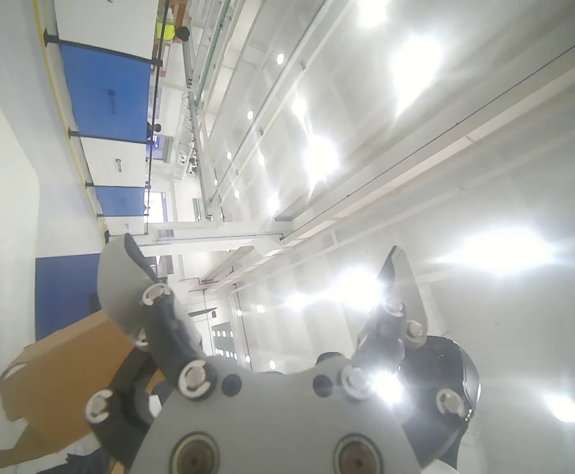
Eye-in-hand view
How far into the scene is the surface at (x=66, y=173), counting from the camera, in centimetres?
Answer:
289 cm.
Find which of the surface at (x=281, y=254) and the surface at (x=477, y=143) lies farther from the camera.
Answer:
The surface at (x=281, y=254).
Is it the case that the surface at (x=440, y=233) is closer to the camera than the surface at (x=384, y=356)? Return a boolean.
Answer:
False
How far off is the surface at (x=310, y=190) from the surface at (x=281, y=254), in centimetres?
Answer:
253 cm.
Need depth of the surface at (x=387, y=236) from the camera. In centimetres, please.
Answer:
438 cm.
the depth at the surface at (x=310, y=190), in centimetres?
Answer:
552 cm.
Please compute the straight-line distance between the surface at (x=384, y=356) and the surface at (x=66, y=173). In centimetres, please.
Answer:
427 cm.
